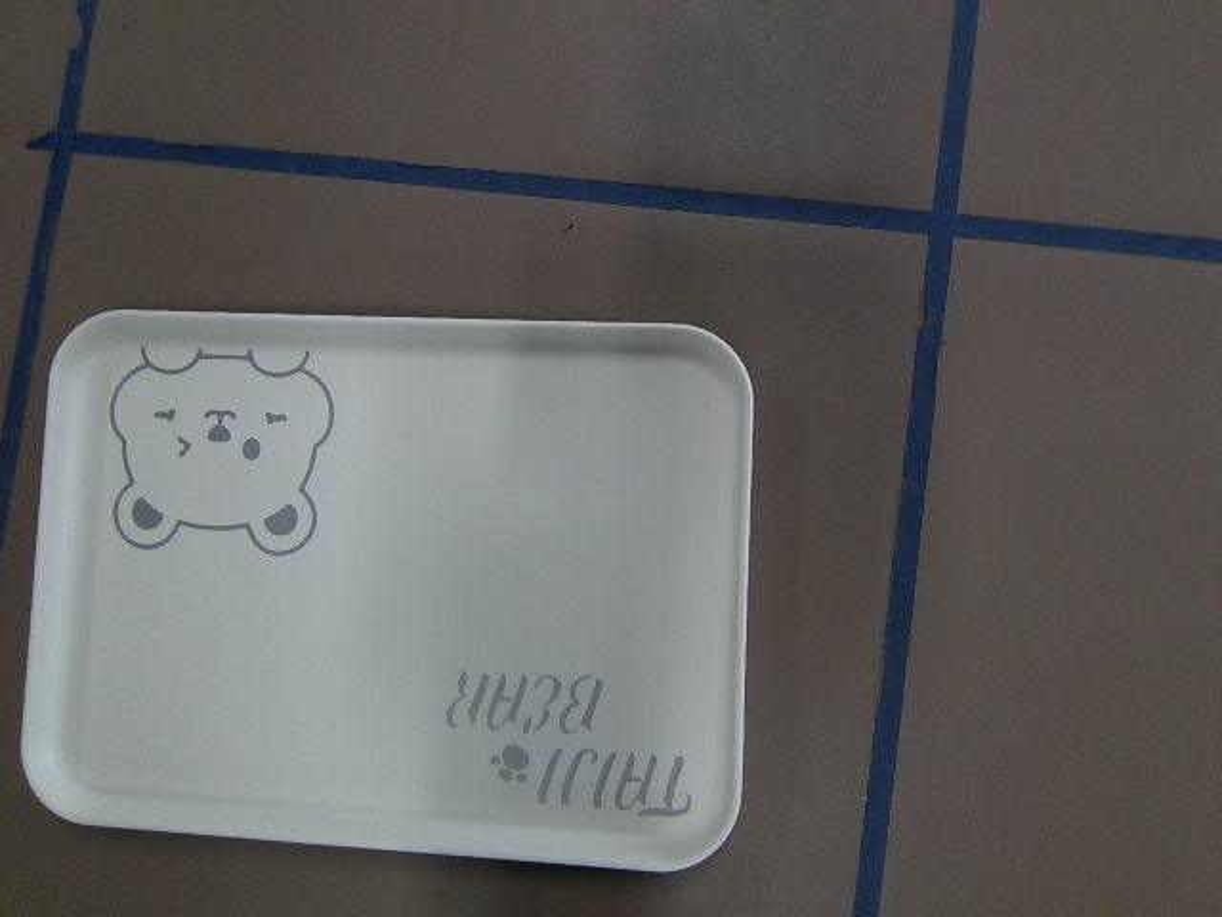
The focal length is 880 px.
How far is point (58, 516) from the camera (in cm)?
39.2
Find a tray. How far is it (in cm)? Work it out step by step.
Pixel: (392, 583)
Endpoints: (35, 579), (745, 600)
Span in pixels = sqrt((745 - 35)^2 + (600 - 579)^2) = 710 px
Actual span: about 31.1 cm
Distance = focal length * actual span / span in pixels = 880 * 31.1 / 710 = 38.5 cm
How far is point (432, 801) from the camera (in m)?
0.38
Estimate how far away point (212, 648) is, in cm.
38.7
